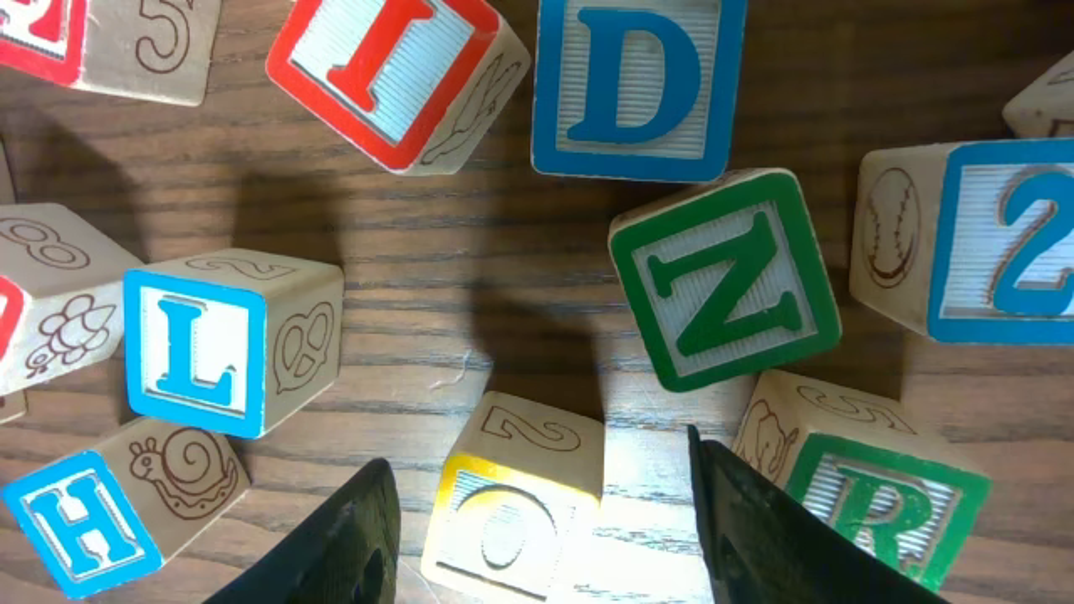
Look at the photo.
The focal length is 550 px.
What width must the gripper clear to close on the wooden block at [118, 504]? approximately 29 millimetres
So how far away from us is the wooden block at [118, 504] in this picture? approximately 115 millimetres
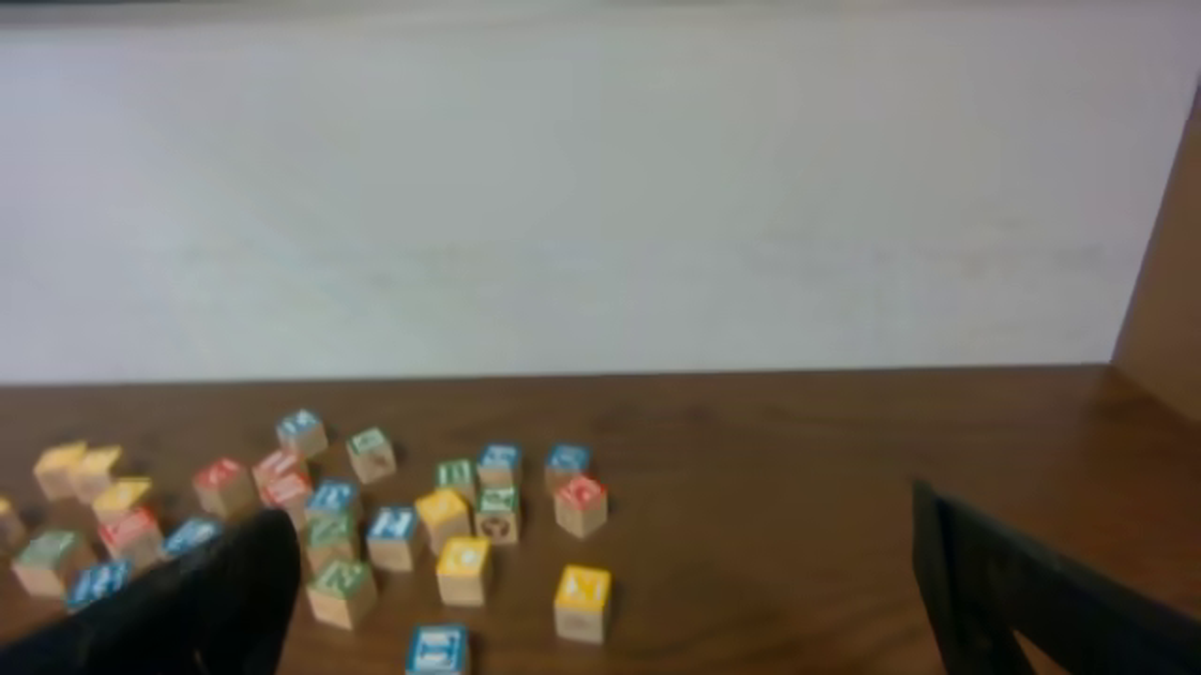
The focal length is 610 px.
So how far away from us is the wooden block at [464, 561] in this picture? approximately 404 millimetres
